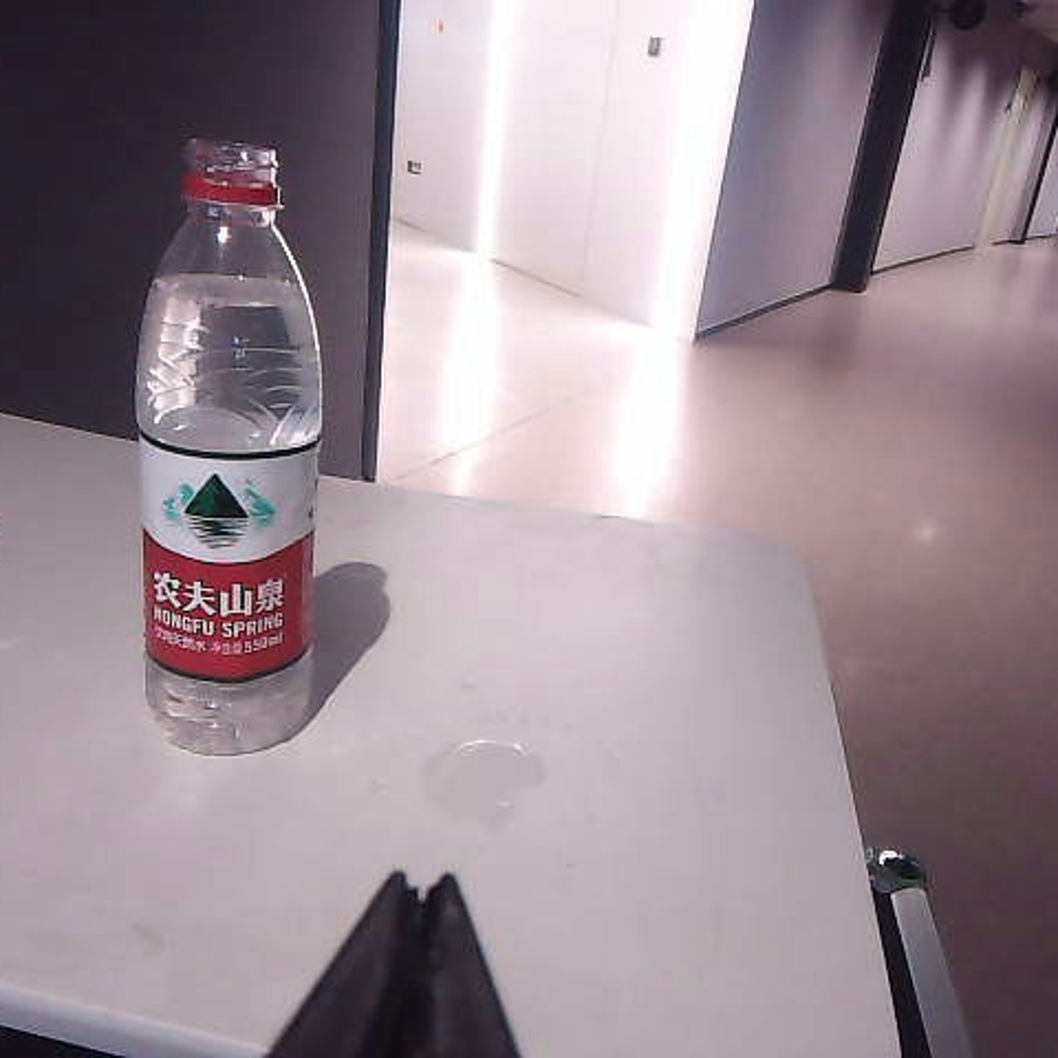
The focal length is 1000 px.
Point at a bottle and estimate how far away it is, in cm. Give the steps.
Position in the image: (228, 362)
Edges: (228, 144), (228, 752)
Size in the image = 752 − 144 = 608 px
Actual size ≈ 22.5 cm
Depth = focal length × actual size / size in the image = 1000 × 22.5 / 608 = 37.0 cm
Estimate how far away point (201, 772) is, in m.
0.39
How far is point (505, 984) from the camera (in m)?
0.31
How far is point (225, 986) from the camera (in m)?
0.30
